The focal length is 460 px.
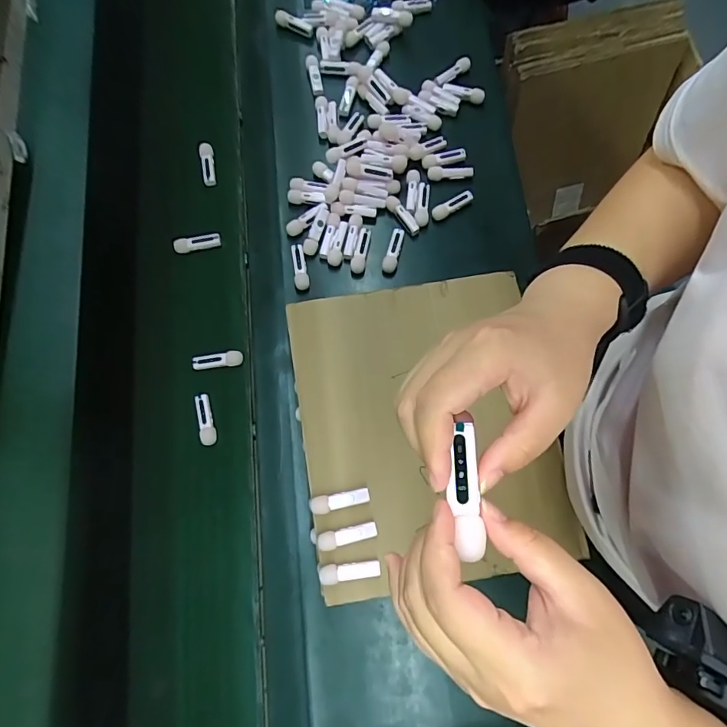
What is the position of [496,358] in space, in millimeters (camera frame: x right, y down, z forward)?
(63, -2, 216)

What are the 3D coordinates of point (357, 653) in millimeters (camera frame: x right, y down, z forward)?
(-7, 331, 523)

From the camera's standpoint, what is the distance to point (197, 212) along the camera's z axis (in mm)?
667

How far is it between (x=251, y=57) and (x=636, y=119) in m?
0.720

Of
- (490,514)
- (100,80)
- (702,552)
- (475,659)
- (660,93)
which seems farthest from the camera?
(660,93)

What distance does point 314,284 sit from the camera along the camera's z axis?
634 mm

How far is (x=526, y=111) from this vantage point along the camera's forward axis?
82.8cm

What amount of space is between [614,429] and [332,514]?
30.3 cm

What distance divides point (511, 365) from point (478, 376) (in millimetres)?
17

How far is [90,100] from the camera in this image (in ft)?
2.385

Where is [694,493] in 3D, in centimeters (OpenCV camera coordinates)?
(18.0, 7.1, 24.9)

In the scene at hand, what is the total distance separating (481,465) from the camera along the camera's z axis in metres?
0.224

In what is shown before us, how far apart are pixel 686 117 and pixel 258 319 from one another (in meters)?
0.486

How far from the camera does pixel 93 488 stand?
54.4 cm

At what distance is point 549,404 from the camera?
227 millimetres

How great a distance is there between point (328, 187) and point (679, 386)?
0.523m

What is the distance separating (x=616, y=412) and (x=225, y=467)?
447mm

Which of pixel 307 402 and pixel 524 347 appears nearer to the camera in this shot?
pixel 524 347

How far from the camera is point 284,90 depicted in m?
0.735

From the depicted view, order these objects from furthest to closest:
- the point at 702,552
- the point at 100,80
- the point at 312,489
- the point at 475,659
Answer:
1. the point at 100,80
2. the point at 312,489
3. the point at 702,552
4. the point at 475,659

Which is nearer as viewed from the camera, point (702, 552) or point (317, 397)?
point (702, 552)

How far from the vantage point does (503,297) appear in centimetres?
58.7

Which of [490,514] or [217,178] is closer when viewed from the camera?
[490,514]
